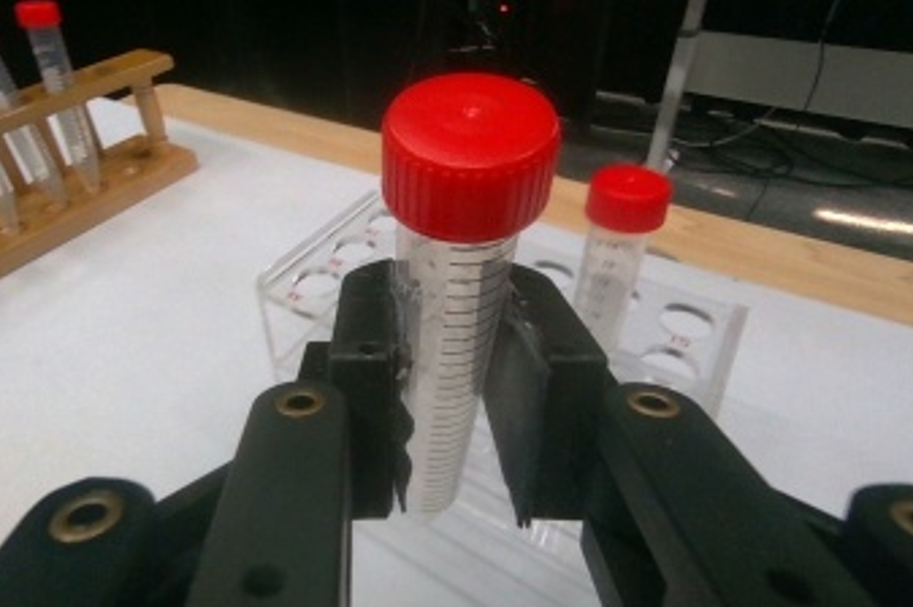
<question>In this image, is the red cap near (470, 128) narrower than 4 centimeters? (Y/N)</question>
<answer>Y.</answer>
